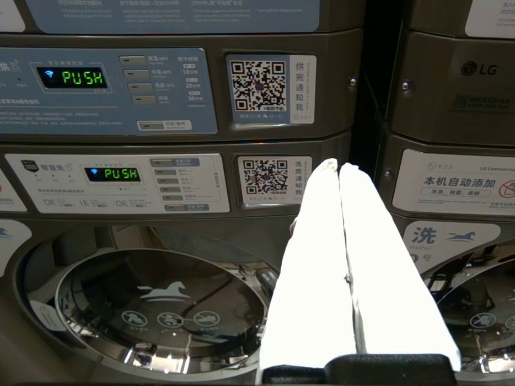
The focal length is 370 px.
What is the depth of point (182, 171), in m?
0.484
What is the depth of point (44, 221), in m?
0.550
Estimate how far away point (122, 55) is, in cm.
38.2
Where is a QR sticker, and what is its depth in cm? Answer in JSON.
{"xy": [259, 94], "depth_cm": 42.4}
